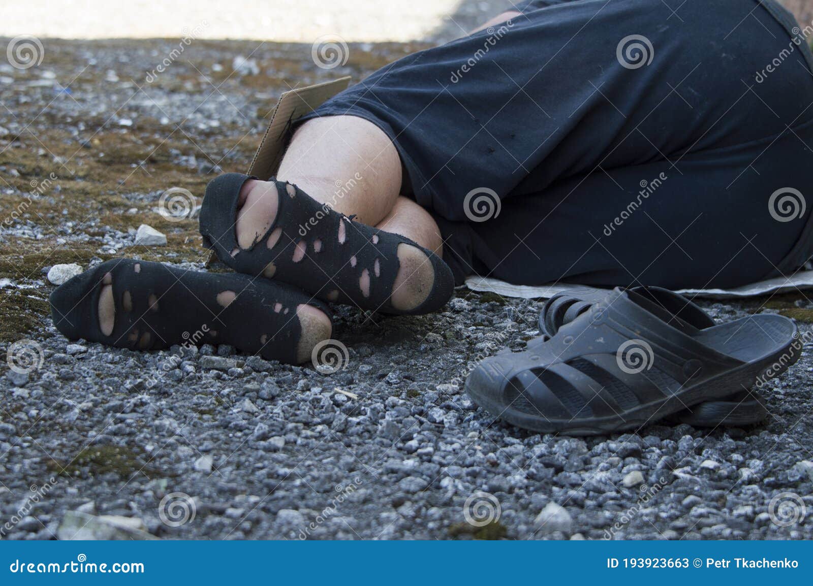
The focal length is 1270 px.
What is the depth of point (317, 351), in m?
1.168
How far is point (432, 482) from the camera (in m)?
0.992
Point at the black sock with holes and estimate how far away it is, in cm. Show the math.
Pixel: (184, 310)
Opposite edges: (50, 300), (330, 315)
Size in the image = √((330 − 50)² + (315 − 300)²) = 280 px
True size ≈ 25.3 cm
Depth = focal length × true size ÷ size in the image = 1270 × 25.3 ÷ 280 = 114.8 cm
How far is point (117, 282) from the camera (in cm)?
112.4
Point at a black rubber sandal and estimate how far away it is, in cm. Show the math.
Pixel: (629, 366)
Opposite edges: (471, 393), (798, 337)
Size in the image = √((798 − 471)² + (393 − 337)²) = 332 px
True size ≈ 27.6 cm
Depth = focal length × true size ÷ size in the image = 1270 × 27.6 ÷ 332 = 105.6 cm
